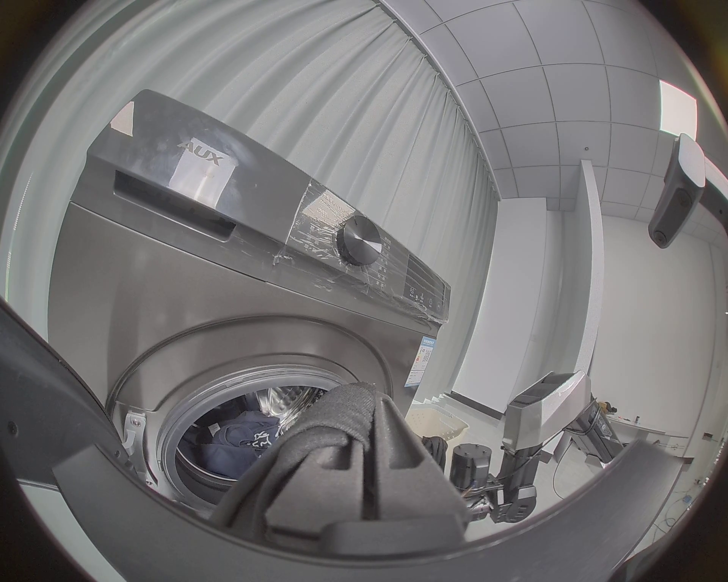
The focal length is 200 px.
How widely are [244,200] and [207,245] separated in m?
0.051

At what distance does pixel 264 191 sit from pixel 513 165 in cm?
302.7

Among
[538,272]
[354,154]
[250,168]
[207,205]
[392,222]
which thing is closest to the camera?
[207,205]

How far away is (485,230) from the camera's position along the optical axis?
214.5 cm

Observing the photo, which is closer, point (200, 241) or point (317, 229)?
point (200, 241)

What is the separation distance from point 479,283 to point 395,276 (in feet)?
7.569

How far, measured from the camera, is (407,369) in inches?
14.47

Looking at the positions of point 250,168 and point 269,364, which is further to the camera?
point 269,364

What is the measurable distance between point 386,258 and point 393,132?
117.3cm

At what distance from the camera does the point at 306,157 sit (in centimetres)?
72.0

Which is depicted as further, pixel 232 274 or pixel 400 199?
pixel 400 199

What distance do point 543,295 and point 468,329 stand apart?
3.504ft

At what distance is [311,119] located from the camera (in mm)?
696

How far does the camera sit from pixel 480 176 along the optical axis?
76.13 inches

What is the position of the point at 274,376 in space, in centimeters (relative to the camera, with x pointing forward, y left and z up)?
(20.2, 10.3, -9.9)

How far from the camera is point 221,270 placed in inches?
5.95

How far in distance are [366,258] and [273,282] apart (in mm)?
108

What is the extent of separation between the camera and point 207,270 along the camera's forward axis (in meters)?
0.144

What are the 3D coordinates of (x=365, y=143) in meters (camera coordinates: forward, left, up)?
(0.892, -0.007, 0.775)

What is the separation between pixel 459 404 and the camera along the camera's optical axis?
6.550 ft

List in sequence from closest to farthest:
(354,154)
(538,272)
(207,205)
(207,205), (354,154), (538,272)

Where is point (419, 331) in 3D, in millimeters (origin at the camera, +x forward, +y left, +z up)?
(369, -106, -80)

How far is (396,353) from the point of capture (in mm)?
335
